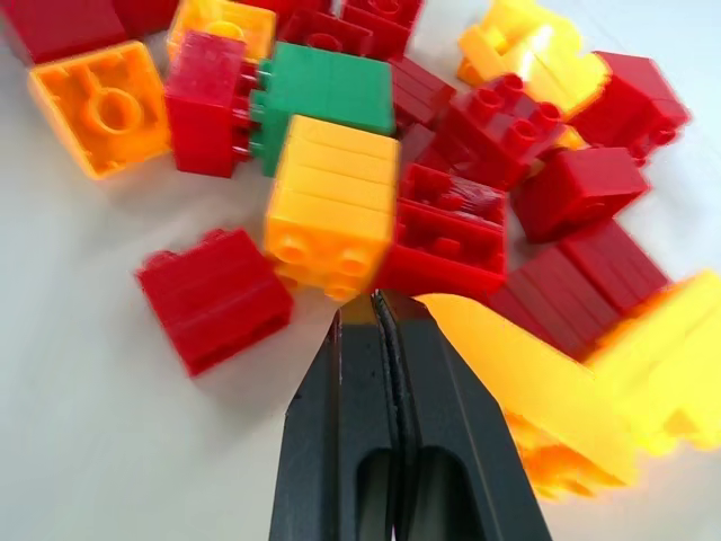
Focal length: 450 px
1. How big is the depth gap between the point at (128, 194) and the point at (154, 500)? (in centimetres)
About 3.5 cm
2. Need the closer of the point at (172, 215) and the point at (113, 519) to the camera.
The point at (113, 519)
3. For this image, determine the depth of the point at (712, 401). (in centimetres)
About 11.2 cm
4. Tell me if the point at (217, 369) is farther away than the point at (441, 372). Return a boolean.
True
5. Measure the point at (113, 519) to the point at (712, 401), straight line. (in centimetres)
About 14.8 cm
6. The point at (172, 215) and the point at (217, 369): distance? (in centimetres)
About 5.1 cm
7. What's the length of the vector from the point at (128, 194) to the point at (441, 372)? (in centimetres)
About 11.5 cm
